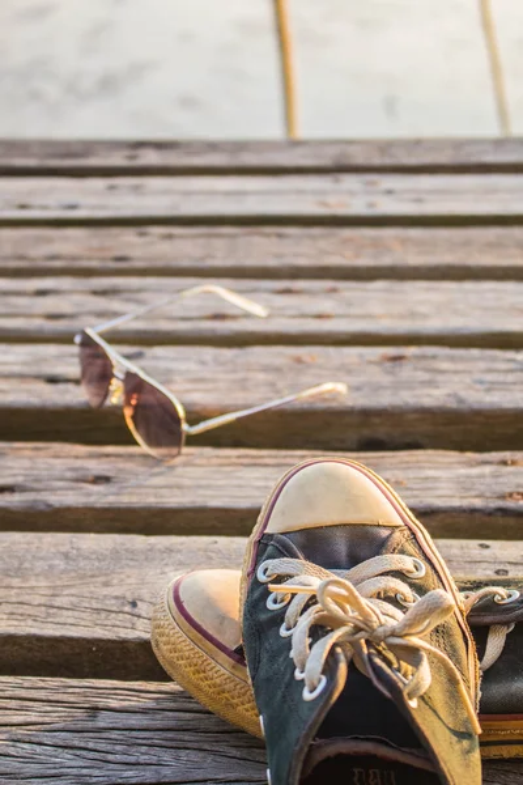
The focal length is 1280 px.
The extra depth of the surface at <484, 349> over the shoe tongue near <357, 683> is 14 inches.
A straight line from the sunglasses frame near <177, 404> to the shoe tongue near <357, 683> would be 11 inches long.
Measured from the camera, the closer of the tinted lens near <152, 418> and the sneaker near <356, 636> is the sneaker.
